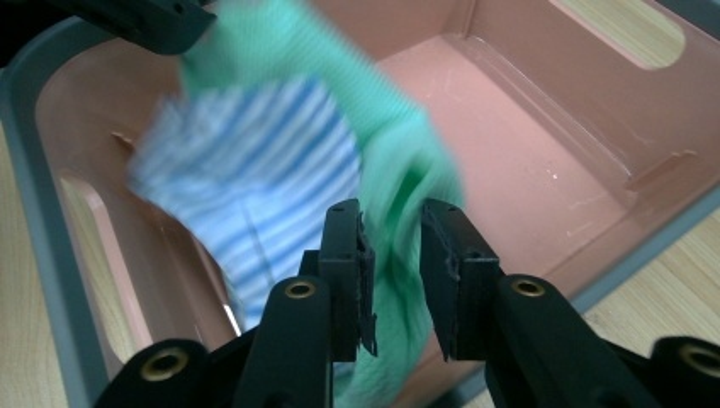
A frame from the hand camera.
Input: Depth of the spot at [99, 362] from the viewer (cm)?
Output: Estimated at 9.8cm.
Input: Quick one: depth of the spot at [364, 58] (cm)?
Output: It's 25.1cm away.
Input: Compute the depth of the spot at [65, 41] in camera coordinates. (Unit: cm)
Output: 14.8cm from the camera.
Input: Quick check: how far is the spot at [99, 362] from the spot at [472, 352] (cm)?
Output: roughly 9.6cm
